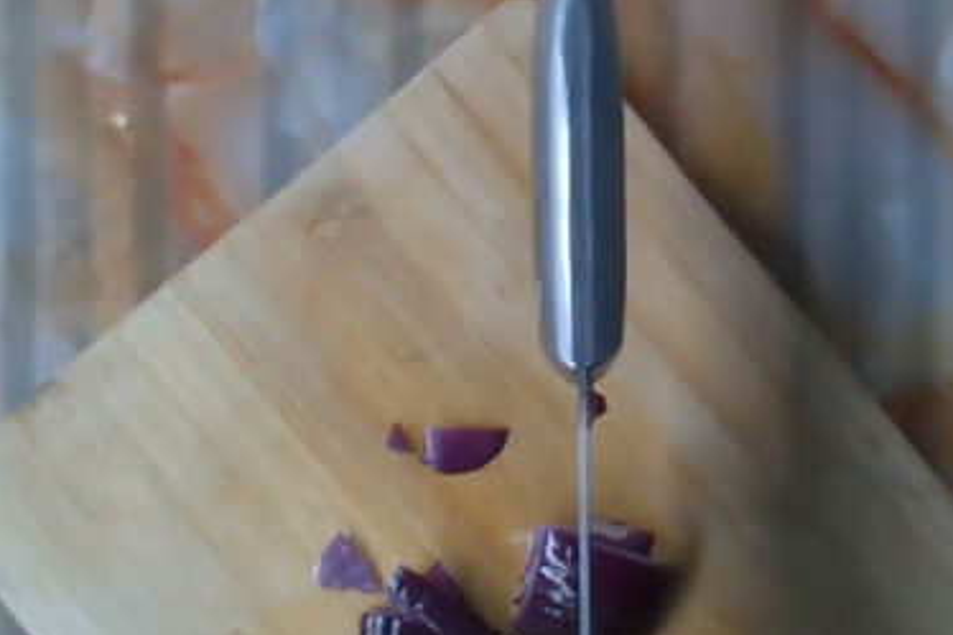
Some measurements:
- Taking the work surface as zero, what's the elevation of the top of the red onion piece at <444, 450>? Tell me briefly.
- It reaches 2 cm.
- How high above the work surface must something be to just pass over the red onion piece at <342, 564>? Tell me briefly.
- It reaches 2 cm.
